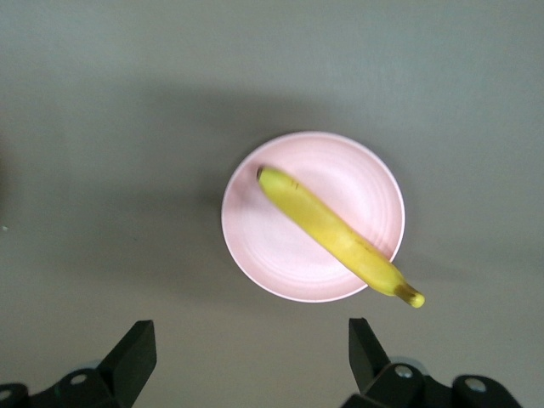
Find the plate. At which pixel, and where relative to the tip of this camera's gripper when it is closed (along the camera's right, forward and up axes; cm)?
(280, 263), offset (1.9, 22.8, -1.0)

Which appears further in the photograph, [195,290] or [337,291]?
[195,290]

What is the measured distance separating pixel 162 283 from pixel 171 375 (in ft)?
0.518

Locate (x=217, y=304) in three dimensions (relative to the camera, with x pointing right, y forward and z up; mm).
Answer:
(-75, 435, -132)

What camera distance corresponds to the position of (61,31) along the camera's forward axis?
34.7cm

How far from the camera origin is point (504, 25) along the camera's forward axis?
0.979 ft

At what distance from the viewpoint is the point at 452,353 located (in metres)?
0.417

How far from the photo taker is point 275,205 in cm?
36.8

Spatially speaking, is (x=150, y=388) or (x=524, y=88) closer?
(x=524, y=88)

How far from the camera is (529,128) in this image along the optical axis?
0.324 metres

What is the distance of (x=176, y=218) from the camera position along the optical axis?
0.402 meters

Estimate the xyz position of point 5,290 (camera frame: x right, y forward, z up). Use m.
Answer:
(-0.388, 0.471, -0.123)

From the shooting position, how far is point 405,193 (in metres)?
0.358

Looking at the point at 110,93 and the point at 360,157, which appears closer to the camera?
the point at 360,157

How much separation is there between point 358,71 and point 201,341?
395mm

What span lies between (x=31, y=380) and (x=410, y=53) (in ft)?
2.324

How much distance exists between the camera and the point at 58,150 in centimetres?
39.2

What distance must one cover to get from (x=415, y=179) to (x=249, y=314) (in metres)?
0.265
